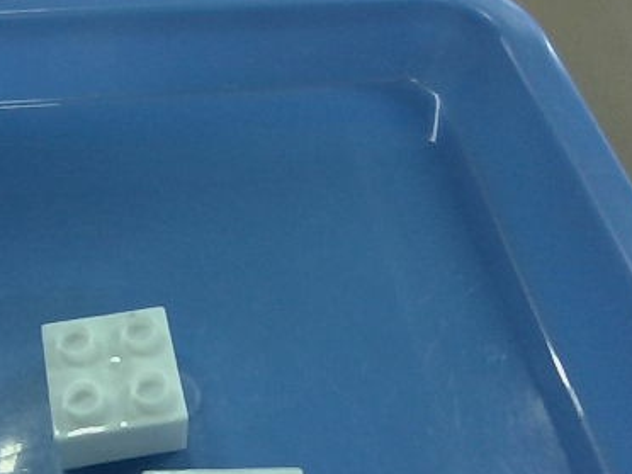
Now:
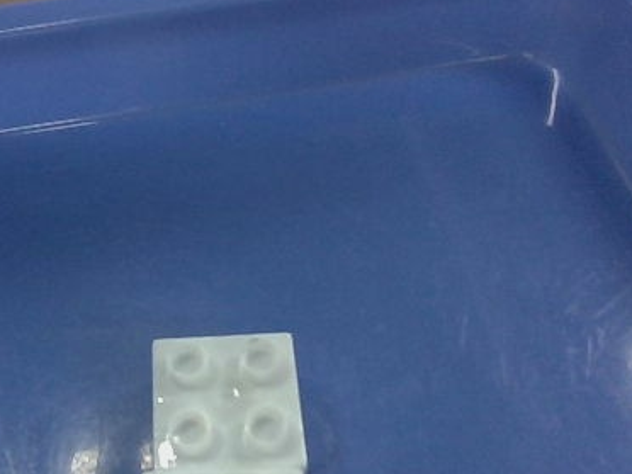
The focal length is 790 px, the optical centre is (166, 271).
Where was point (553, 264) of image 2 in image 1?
[414, 264]
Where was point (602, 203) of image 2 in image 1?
[464, 214]
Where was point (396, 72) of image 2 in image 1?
[301, 86]
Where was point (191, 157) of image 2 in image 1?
[108, 146]
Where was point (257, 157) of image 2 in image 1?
[168, 150]
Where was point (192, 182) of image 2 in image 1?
[107, 168]
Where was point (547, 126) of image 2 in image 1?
[431, 143]
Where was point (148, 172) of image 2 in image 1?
[68, 156]
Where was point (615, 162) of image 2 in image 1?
[480, 180]
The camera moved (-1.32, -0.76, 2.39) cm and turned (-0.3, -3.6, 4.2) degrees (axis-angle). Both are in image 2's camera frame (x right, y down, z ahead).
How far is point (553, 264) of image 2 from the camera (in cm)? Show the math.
Same point in image 1: (414, 264)
Lens distortion: small
Corrected for the turn = (414, 264) rotated by (0.3, 3.6, -4.2) degrees = (468, 239)
Parallax in x = 468 - 553 = -85 px
Pixels from centre = 468 - 166 = 302 px
Depth = (focal length * move right - pixels from centre * move ahead) / parallax = (790 * (-1.32) - 302 * 2.39) / (-85) = (-1042.8 - 721.78) / (-85) = -1764.58 / (-85) = 20.8 cm
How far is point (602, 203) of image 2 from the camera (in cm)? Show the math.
Same point in image 1: (464, 214)
Lens distortion: small
Corrected for the turn = (464, 214) rotated by (0.3, 3.6, -4.2) degrees = (517, 184)
Parallax in x = 517 - 602 = -85 px
Pixels from centre = 517 - 166 = 351 px
Depth = (focal length * move right - pixels from centre * move ahead) / parallax = (790 * (-1.32) - 351 * 2.39) / (-85) = (-1042.8 - 838.89) / (-85) = -1881.69 / (-85) = 22.1 cm
